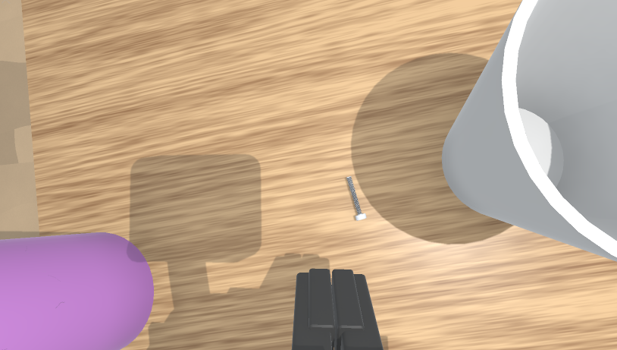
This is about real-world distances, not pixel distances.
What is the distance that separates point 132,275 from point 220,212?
0.06 metres

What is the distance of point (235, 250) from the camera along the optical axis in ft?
0.64

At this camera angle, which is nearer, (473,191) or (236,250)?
(473,191)

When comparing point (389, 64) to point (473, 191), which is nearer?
point (473, 191)

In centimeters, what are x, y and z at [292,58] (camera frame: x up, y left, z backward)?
(6.7, 0.9, -20.3)

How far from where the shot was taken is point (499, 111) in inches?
3.25

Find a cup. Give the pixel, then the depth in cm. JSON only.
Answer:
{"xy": [558, 124], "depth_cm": 17.2}

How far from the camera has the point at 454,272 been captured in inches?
7.06

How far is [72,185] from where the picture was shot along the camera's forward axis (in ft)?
0.70

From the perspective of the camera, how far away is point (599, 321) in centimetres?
16.9

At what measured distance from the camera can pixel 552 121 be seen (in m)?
0.17

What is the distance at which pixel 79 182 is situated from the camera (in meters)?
0.21

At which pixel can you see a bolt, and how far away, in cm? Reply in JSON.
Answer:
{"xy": [355, 200], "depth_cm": 18.6}

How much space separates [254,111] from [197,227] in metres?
0.07

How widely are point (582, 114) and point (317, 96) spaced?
0.13 m

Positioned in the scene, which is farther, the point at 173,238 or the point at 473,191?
the point at 173,238

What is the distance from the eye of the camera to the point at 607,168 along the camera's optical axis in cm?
14.7

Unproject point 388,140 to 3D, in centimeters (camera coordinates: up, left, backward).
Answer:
(1.9, -4.4, -19.1)

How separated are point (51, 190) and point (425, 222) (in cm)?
22.1
